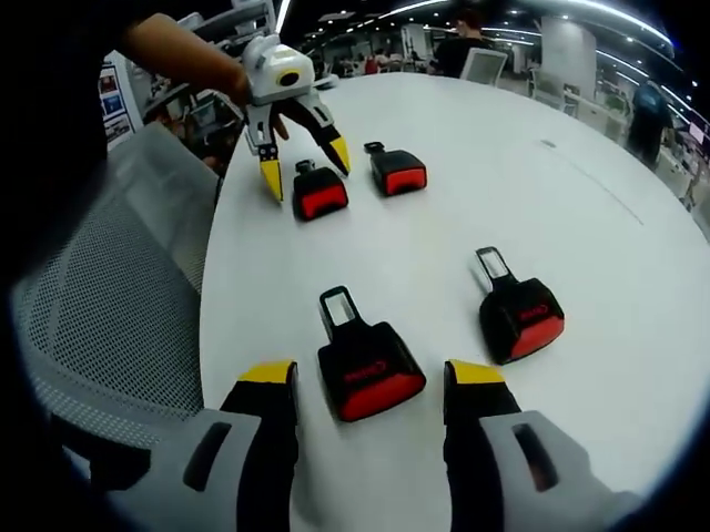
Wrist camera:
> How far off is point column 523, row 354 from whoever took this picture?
I'd estimate 11 cm.
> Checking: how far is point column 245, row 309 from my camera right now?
Roughly 18 cm.
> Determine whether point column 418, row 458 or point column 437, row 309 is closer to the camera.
Point column 418, row 458, I think.
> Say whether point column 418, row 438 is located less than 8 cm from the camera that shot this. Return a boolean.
False
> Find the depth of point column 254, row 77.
18 cm.
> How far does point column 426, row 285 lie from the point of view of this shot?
17 cm, roughly.
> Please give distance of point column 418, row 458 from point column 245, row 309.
Roughly 17 cm.
